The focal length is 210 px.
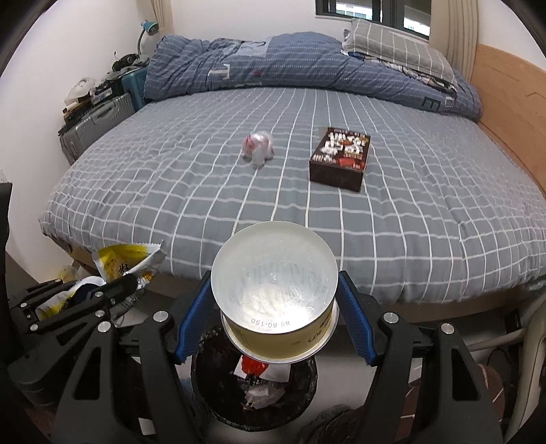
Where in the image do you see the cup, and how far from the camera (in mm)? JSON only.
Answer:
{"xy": [277, 296], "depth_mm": 91}

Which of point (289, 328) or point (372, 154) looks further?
point (372, 154)

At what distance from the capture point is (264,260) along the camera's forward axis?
0.104 meters

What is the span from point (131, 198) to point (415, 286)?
1.698 feet

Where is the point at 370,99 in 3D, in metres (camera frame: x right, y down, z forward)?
(0.437, -0.585, 0.803)

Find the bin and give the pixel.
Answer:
(218, 403)

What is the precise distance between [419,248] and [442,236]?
0.061 m

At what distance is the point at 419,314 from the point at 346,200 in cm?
32.3

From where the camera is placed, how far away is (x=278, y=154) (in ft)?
1.382

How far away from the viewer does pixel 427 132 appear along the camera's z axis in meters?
0.556

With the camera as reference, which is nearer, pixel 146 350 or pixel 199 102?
pixel 146 350

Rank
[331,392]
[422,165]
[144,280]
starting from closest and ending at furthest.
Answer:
[144,280] < [422,165] < [331,392]

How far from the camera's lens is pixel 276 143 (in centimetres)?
45.5

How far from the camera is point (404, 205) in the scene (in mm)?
305

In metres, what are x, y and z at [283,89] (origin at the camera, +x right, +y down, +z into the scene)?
(0.027, -0.638, 0.866)

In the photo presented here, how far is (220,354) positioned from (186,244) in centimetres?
36.3

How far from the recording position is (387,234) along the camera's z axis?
274 mm

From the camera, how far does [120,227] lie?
31.1 cm

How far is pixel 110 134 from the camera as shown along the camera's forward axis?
65.8 centimetres
